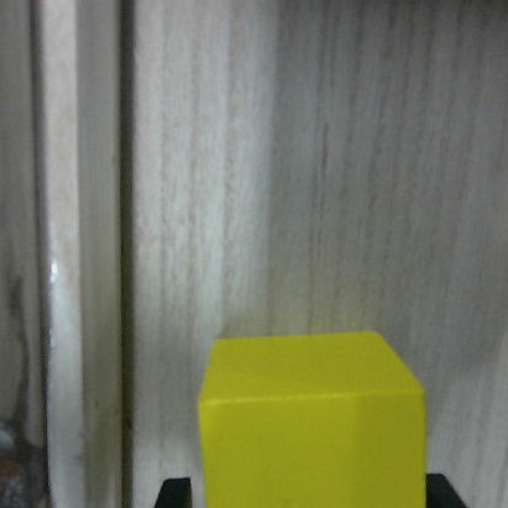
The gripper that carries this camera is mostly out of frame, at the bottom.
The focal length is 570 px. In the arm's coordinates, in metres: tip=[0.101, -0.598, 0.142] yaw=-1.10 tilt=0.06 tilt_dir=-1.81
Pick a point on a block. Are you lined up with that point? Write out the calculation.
Block: pixel (312, 459)
Spot straight below the gripper: (303, 504)
Gap right in the picture ≈ -0.002 m
Gap up in the picture ≈ 0.028 m
Picture right, in the arm's axes = (cos(yaw), sin(yaw)) = (cos(-1.10), sin(-1.10)) = (0.454, -0.891)
Picture up, in the arm's axes = (-sin(yaw), cos(yaw)) = (0.891, 0.454)
Move = gap right · picture right + gap up · picture up = -0.002 · (0.454, -0.891) + 0.028 · (0.891, 0.454) = (0.024, 0.014) m
New position = tip + move = (0.101, -0.598) + (0.024, 0.014) = (0.125, -0.584) m
Distance to move = √(0.024² + 0.014²) = 0.028 m
Lined up (within 0.02 m)? 0.028 ≥ 0.02, so no
